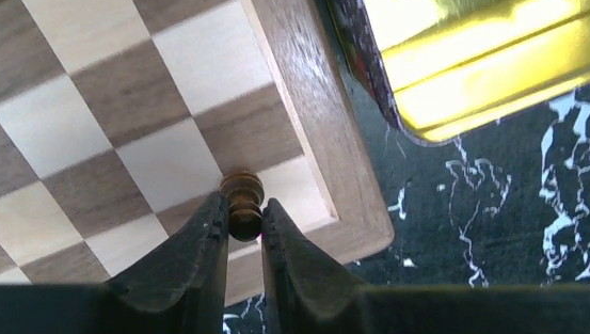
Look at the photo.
Input: In this picture, how far from the camera is the spot at <230, 219>?
Options: 52 cm | 34 cm | 22 cm | 14 cm
Output: 14 cm
Input: Camera-to-spot at <383, 6> range?
Options: 17 cm | 31 cm | 9 cm
Output: 17 cm
Input: am i right that the spot at <3, 24> is further from camera than the spot at <234, 176>
Options: No | Yes
Output: No
Input: Farther one, the spot at <156, 289> or the spot at <150, 89>?
Options: the spot at <156, 289> | the spot at <150, 89>
Output: the spot at <150, 89>
Input: Distance of the spot at <426, 72> from the lens?
Options: 32 cm | 57 cm | 18 cm
Output: 18 cm
Input: What's the 3D distance the spot at <3, 24> to the spot at <156, 289>?
Options: 11 cm | 27 cm | 7 cm | 17 cm
Output: 11 cm
Input: What distance separates the spot at <426, 72> from the spot at <230, 219>?
Options: 16 cm | 10 cm
Output: 10 cm
